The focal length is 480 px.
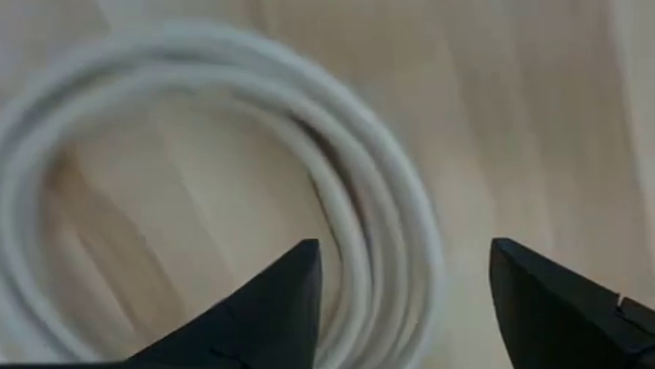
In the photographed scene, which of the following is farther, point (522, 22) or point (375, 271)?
point (375, 271)

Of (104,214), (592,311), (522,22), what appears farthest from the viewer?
(104,214)

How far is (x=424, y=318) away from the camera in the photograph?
160 millimetres

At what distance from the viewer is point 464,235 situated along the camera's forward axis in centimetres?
15.1

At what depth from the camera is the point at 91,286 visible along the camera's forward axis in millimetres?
182

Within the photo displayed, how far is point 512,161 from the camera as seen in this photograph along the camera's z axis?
14.0 cm

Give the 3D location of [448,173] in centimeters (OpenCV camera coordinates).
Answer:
(3.8, -0.3, 14.5)

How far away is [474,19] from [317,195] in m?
0.071

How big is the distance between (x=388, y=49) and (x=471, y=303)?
0.089 m

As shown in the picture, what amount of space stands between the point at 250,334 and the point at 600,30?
12.0 centimetres

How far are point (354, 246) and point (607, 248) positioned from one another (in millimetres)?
82

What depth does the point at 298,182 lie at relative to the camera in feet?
0.508

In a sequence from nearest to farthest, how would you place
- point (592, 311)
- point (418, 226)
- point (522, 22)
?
1. point (592, 311)
2. point (522, 22)
3. point (418, 226)

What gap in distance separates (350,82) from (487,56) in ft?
0.132

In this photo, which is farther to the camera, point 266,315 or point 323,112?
point 323,112

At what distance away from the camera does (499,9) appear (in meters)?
0.127

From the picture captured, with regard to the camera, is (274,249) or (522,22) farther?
(274,249)

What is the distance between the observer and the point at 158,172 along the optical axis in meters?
0.162

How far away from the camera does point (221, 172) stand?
0.158 metres

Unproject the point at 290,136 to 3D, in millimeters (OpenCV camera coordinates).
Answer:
(-11, -15, 148)

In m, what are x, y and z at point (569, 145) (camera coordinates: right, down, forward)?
(0.072, -0.012, 0.135)

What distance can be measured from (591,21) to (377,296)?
0.349 ft

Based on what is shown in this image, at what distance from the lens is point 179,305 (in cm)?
17.9
